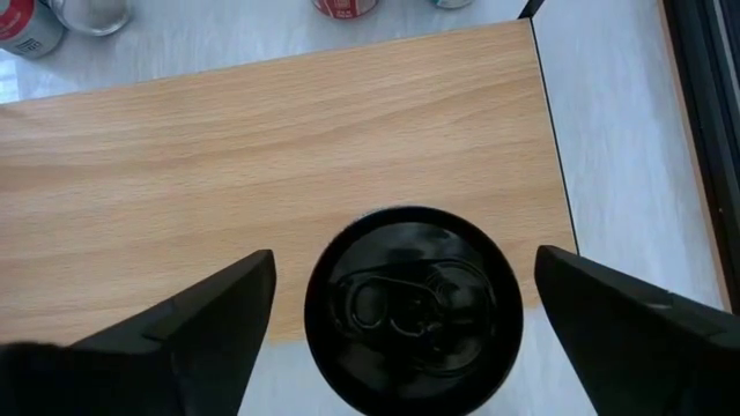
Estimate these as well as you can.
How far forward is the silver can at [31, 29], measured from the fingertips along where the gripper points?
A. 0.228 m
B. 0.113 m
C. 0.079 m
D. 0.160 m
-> A
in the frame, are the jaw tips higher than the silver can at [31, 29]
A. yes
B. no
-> B
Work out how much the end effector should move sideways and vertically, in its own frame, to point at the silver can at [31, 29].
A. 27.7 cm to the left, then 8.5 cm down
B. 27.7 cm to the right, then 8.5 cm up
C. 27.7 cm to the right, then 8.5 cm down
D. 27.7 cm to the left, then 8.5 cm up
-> D
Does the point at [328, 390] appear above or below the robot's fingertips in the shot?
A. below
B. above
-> A
